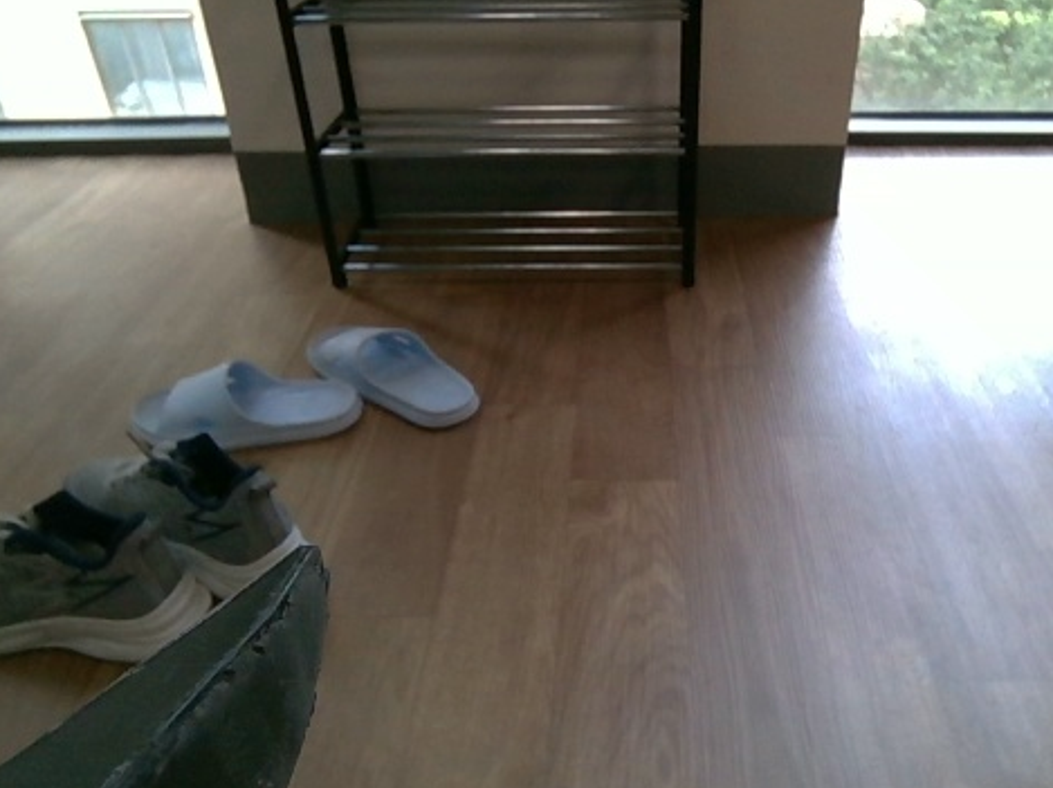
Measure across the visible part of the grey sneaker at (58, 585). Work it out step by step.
Actual size: about 11.9 cm
Endpoints: (56, 644), (63, 494)
Size in the image = sqrt((63 - 56)^2 + (644 - 494)^2) = 150 px
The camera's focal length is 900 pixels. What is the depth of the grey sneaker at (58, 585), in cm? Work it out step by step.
Distance = focal length * actual size / size in the image = 900 * 11.9 / 150 = 71.4 cm
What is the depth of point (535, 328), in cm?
113.3
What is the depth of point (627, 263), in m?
1.287
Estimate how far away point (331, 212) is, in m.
1.287
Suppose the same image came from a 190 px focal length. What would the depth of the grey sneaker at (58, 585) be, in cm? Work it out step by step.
Distance = focal length * actual size / size in the image = 190 * 11.9 / 150 = 15.1 cm
